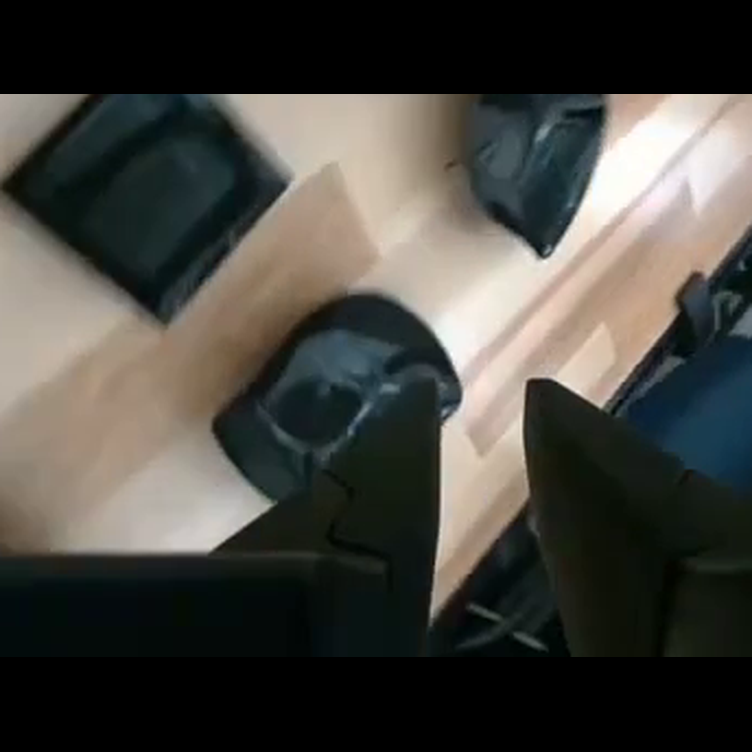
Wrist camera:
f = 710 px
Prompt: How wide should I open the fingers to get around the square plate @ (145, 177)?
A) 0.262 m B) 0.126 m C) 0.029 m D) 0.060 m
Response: D)

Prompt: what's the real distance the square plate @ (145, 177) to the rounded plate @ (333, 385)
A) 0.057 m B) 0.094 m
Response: B)

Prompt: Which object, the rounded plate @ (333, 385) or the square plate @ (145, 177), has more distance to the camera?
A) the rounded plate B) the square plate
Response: A)

